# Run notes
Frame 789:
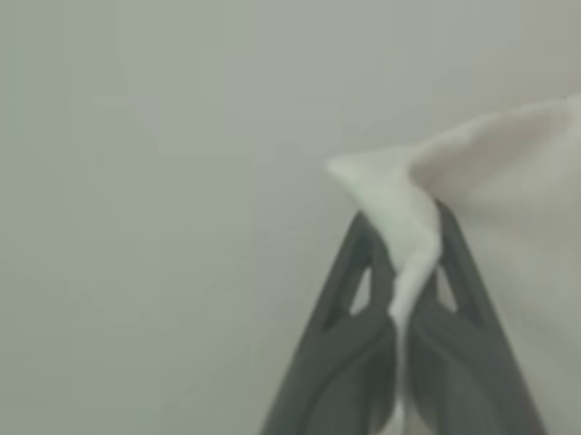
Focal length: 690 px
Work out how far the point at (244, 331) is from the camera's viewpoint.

approximately 32.5 cm

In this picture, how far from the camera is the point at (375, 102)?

approximately 28.4 cm

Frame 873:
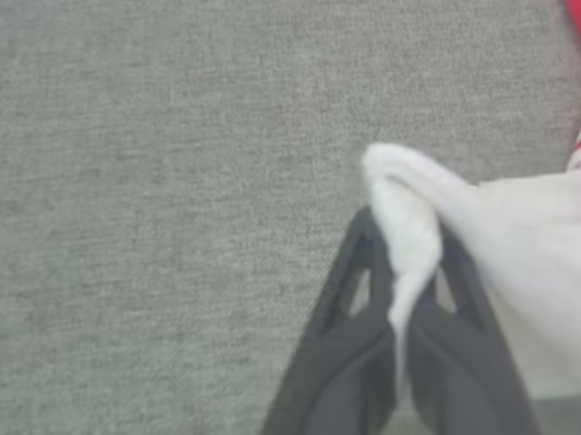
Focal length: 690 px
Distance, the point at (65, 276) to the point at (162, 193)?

approximately 2.9 cm

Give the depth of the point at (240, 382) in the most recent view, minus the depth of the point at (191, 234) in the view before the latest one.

-15.0 cm

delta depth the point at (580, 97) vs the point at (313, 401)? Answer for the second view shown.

approximately 10.8 cm

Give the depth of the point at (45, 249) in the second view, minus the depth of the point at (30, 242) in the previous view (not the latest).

-13.4 cm

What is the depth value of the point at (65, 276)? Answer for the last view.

approximately 17.1 cm

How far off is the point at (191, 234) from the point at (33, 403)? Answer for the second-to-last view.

approximately 10.9 cm

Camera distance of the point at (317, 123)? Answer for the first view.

approximately 28.8 cm

